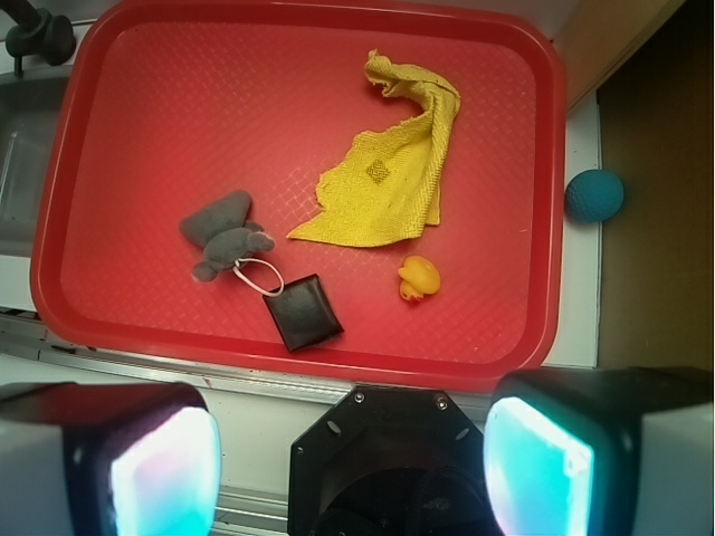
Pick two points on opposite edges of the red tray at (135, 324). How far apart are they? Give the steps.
Physical size ≈ 41.1 cm
Edges: (51, 160), (563, 208)
Size in pixels = sqrt((563 - 51)^2 + (208 - 160)^2) = 514 px
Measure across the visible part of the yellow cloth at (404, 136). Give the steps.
Physical size ≈ 14.6 cm
Edges: (355, 247), (433, 72)
Size in pixels = sqrt((433 - 355)^2 + (247 - 72)^2) = 192 px
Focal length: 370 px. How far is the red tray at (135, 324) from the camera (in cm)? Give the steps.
Depth = focal length * physical size / size in pixels = 370 * 41.1 / 514 = 29.6 cm
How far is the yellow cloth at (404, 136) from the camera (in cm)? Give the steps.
Depth = focal length * physical size / size in pixels = 370 * 14.6 / 192 = 28.1 cm
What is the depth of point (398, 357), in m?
0.277
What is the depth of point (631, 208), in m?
0.254
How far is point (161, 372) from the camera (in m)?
0.284
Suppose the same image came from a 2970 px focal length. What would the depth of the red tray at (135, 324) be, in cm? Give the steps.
Depth = focal length * physical size / size in pixels = 2970 * 41.1 / 514 = 237.5 cm
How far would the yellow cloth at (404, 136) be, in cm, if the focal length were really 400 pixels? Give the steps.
Depth = focal length * physical size / size in pixels = 400 * 14.6 / 192 = 30.4 cm
